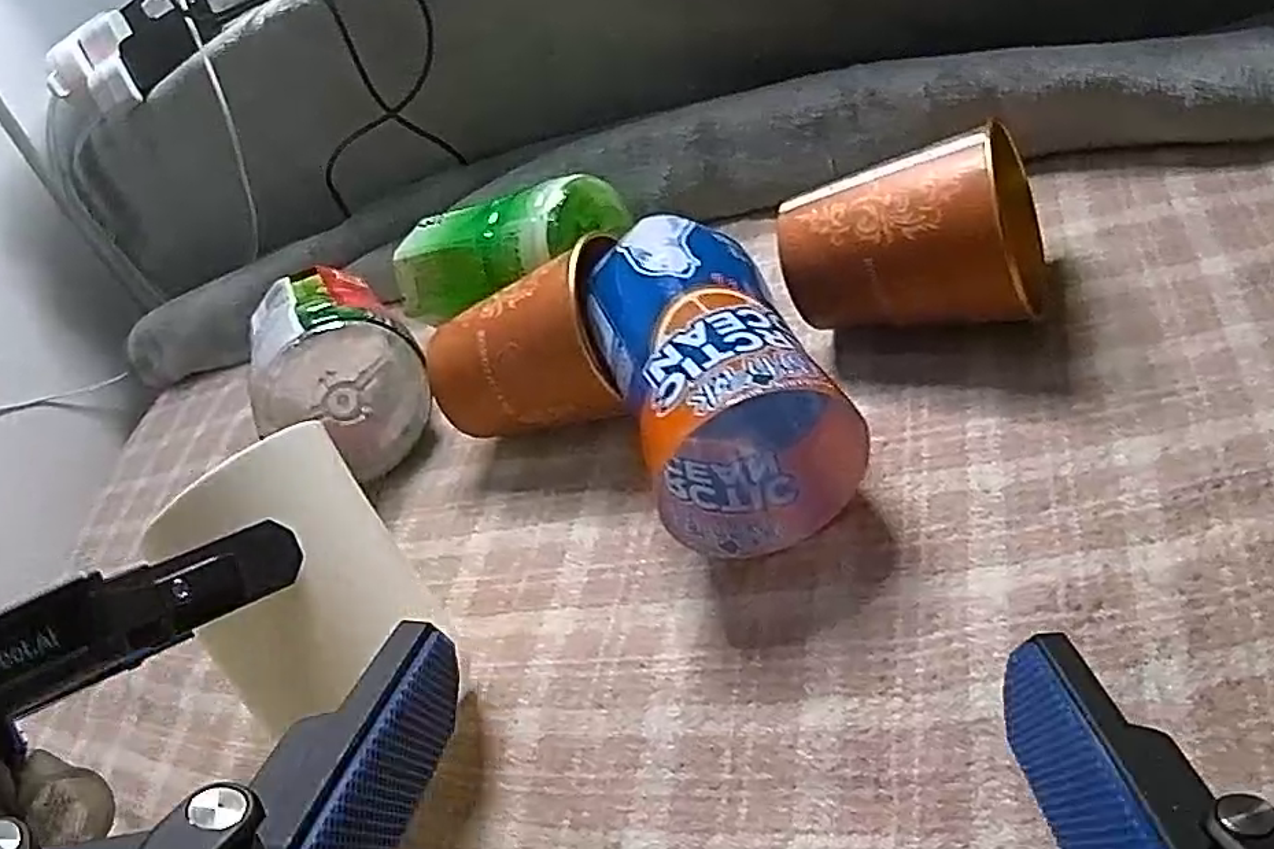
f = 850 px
[request] Which horizontal direction in the frame leads the plain white cup seen at <295, 649> to the blue-orange cup seen at <753, 445>?
a. left b. right
[reply] b
[request] Is the blue-orange cup seen at <753, 445> over 3 cm wide?
a. Yes b. No
[reply] a
[request] In the image, going from the blue-orange cup seen at <753, 445> to the plain white cup seen at <295, 649>, is the direction up or down?
a. up b. down
[reply] b
